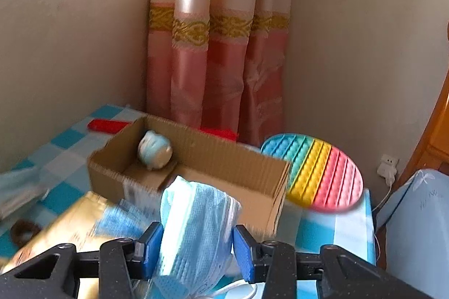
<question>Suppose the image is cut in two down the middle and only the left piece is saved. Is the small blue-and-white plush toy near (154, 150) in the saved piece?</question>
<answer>yes</answer>
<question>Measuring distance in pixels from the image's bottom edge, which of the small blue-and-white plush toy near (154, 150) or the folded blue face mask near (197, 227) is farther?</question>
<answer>the small blue-and-white plush toy</answer>
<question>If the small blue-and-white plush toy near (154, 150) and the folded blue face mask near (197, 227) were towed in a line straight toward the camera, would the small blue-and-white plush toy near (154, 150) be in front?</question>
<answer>no</answer>
